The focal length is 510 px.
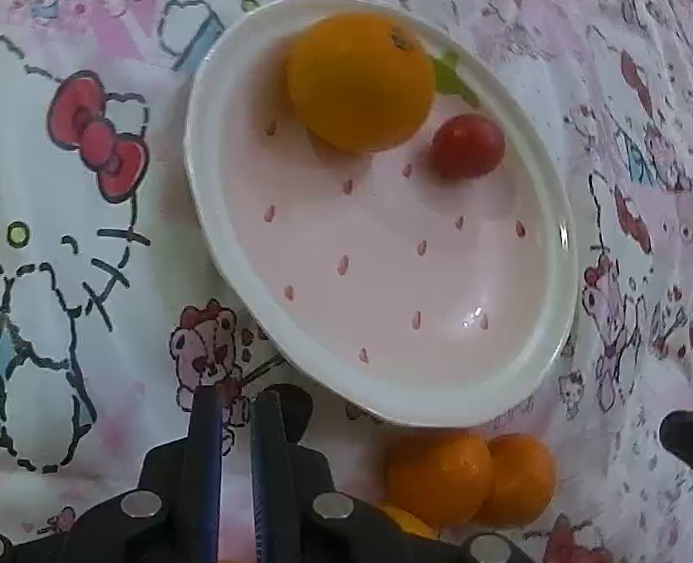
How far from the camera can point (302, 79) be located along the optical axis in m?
0.189

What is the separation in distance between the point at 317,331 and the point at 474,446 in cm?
7.6

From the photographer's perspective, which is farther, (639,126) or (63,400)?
(639,126)

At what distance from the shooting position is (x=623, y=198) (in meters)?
0.313

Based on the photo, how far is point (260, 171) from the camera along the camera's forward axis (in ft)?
0.650

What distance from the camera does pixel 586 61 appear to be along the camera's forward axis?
0.339 meters

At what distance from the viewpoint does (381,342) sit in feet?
0.671

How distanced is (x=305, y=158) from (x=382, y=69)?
0.052 m

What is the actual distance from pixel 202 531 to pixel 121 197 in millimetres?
121

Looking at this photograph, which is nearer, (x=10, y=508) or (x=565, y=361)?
(x=10, y=508)

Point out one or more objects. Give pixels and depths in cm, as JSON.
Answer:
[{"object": "plate", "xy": [223, 225], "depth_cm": 16.2}]

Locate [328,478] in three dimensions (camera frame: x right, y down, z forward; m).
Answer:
(-0.002, 0.038, 0.094)

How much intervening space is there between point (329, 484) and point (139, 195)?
0.392 feet

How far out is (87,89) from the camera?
15.2cm

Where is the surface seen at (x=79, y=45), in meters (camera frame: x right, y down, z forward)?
(-0.092, -0.086, 0.150)

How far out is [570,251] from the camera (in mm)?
250

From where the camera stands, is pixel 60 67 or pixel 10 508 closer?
pixel 10 508

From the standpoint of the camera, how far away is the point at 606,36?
14.55 inches
